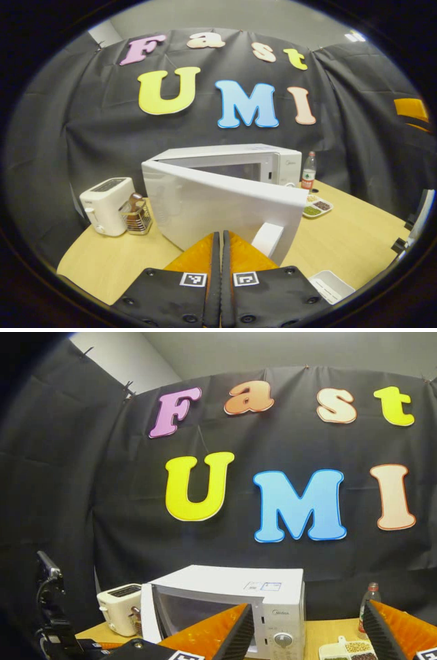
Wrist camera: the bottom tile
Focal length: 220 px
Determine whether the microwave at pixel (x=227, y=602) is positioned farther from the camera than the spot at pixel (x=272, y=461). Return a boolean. false
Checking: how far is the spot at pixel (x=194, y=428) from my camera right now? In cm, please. ~103.7 cm
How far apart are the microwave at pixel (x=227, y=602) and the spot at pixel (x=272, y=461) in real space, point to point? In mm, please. ~633 mm
